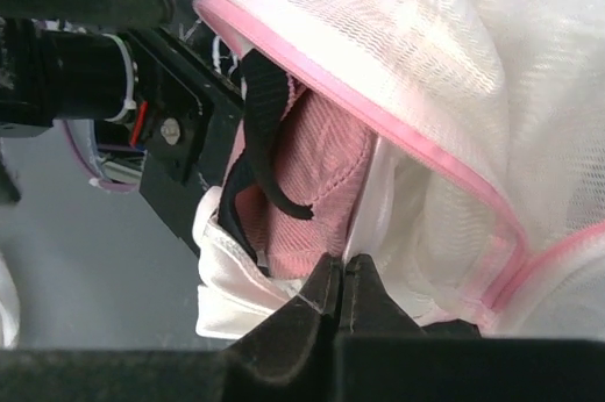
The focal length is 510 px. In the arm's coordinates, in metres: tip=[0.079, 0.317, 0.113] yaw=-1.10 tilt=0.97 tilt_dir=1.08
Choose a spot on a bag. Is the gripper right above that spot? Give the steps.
Bag: pixel (471, 49)
Spot straight below the gripper: (493, 222)
Offset right in the picture ≈ 0.036 m (as if seen from straight overhead; perspective puts the point's pixel left of the landing spot)
Offset up in the picture ≈ 0.059 m
Picture right, in the arm's axes = (cos(yaw), sin(yaw)) = (cos(-1.10), sin(-1.10)) = (0.454, -0.891)
Picture up, in the arm's axes = (-sin(yaw), cos(yaw)) = (0.891, 0.454)
Move = offset right × picture right + offset up × picture up = 0.036 × (0.454, -0.891) + 0.059 × (0.891, 0.454) = (0.069, -0.005) m
New position = tip + move = (0.079, 0.317) + (0.069, -0.005) = (0.148, 0.312) m
Distance to move = √(0.069² + (-0.005)²) = 0.069 m
Lined up (within 0.02 m)? 0.069 ≥ 0.02, so no
